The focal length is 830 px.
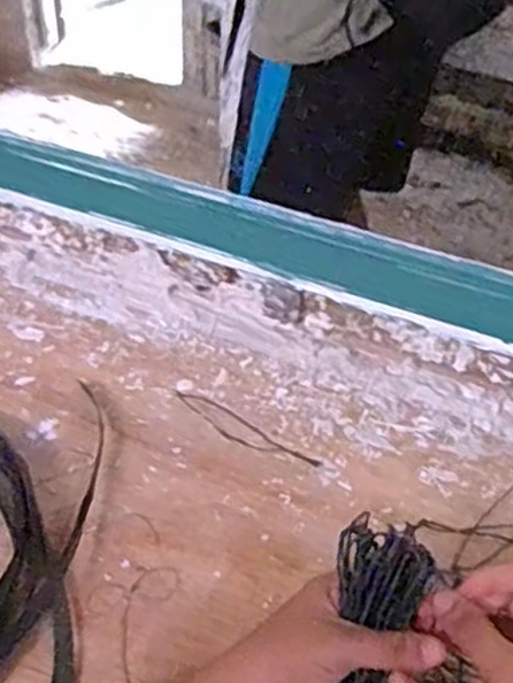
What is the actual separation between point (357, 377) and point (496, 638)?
1.038 feet

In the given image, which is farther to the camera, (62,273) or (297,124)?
(297,124)

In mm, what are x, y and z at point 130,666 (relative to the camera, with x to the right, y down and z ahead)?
(-74, 192, 475)

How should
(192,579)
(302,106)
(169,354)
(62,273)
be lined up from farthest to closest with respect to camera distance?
(302,106), (62,273), (169,354), (192,579)

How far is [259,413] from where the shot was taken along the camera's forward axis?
0.64m

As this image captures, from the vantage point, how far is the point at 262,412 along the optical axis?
0.65m

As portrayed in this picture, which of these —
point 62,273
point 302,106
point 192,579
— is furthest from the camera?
point 302,106

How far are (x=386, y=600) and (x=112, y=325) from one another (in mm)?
386

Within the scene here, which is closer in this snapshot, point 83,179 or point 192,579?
point 192,579

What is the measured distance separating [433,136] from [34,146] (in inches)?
70.31

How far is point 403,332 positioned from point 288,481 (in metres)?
0.17

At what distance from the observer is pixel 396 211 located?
2.41m

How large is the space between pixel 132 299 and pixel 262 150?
21.05 inches

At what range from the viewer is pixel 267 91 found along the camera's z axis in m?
1.17

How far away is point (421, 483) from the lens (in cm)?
59.8

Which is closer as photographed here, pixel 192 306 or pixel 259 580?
pixel 259 580

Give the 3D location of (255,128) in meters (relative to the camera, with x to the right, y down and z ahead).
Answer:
(-0.001, -0.295, 1.199)

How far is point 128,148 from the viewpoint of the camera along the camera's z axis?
268.2 cm

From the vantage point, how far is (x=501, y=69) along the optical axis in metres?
1.40

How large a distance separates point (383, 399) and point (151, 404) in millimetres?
184

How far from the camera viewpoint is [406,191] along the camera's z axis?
2.43 m

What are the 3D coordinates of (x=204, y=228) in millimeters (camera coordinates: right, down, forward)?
(-49, -105, 806)

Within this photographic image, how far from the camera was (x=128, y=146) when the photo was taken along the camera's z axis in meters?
2.68
